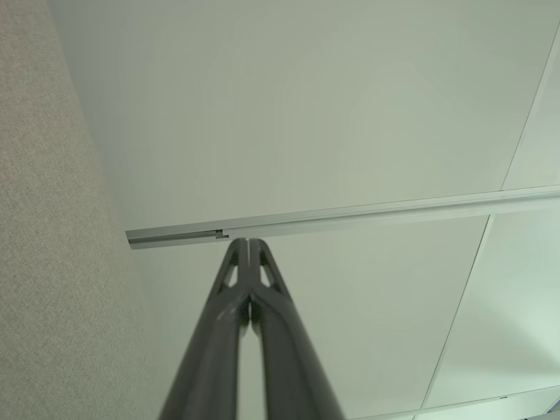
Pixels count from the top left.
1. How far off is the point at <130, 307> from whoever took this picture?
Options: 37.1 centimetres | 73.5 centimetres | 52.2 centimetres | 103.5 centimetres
37.1 centimetres
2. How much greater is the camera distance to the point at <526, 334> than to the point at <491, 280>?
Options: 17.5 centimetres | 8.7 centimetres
17.5 centimetres
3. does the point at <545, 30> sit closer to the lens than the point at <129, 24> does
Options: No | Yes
No
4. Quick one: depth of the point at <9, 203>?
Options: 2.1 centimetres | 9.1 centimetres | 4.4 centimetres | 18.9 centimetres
18.9 centimetres
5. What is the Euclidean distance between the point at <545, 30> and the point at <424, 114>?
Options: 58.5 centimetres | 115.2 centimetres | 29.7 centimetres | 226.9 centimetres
29.7 centimetres
